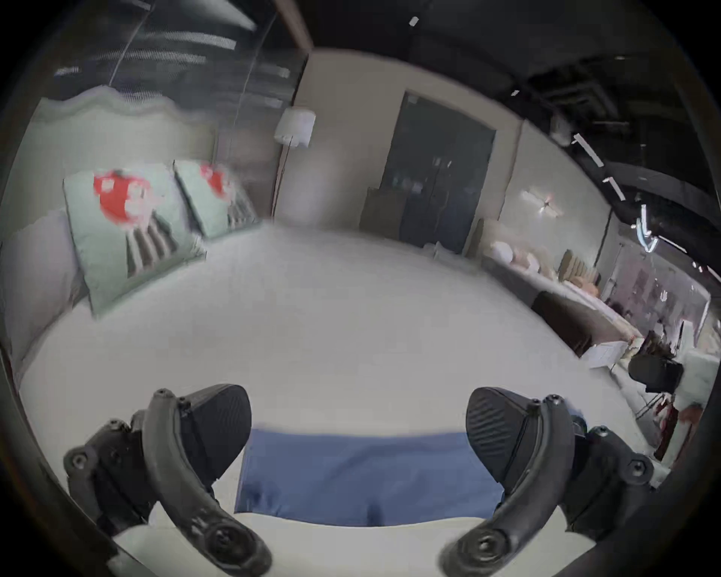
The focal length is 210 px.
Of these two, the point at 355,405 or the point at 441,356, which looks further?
the point at 441,356

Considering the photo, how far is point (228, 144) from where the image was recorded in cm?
122.1

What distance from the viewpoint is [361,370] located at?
1.136ft

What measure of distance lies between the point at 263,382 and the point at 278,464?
127 mm

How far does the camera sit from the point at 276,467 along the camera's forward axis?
0.17 m

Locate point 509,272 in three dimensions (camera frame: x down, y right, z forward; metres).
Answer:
(-0.180, 1.712, 2.077)

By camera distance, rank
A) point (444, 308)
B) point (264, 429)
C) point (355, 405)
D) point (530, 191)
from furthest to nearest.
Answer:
1. point (530, 191)
2. point (444, 308)
3. point (355, 405)
4. point (264, 429)

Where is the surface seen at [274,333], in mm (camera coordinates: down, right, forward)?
(84, -163, 376)

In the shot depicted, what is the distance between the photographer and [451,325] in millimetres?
548

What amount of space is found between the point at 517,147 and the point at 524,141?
0.664ft

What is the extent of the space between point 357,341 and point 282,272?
33.3cm

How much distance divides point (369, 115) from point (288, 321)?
286.4cm

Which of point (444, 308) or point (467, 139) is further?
point (467, 139)

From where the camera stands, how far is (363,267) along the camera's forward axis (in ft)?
2.64

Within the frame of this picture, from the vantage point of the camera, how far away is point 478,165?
242.9 cm

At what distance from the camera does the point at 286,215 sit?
8.465 ft

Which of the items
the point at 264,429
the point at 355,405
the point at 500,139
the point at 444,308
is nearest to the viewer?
the point at 264,429

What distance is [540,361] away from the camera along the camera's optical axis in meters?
0.46

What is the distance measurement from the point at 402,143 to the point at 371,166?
527 millimetres

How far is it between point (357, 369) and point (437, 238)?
2932 mm

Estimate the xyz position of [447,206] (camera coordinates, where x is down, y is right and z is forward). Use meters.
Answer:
(-1.148, 1.208, 2.711)

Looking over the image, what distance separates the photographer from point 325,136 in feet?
7.31
